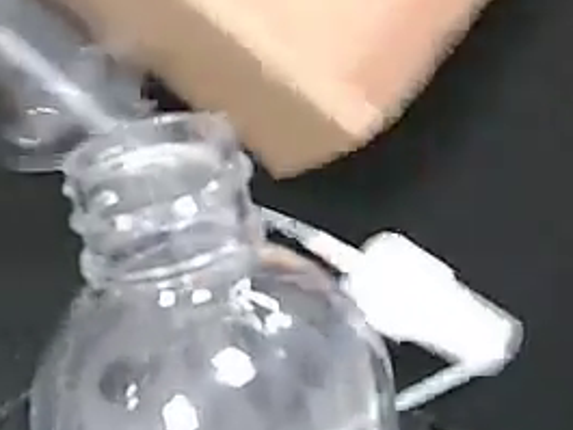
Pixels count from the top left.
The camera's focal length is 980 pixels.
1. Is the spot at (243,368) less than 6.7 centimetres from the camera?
Nope
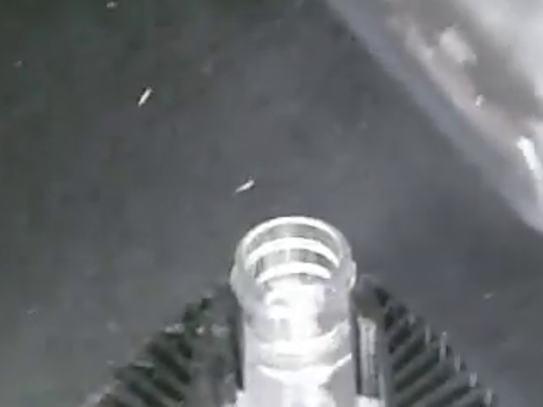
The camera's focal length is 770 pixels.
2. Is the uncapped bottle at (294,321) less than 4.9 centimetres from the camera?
Nope
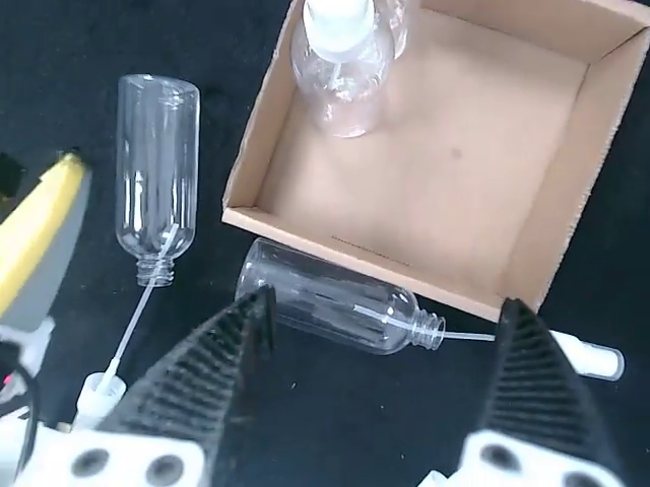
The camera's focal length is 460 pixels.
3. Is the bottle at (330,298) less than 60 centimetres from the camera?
Yep
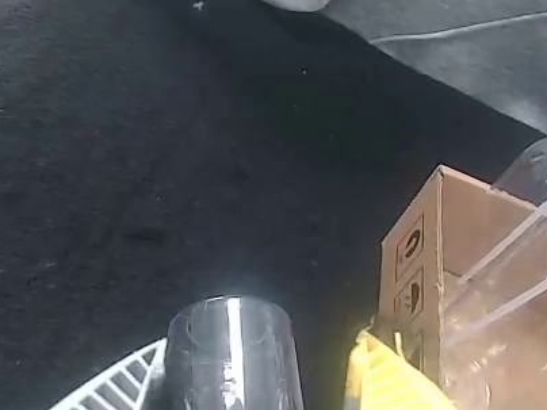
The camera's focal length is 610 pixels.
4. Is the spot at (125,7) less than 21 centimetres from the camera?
Nope
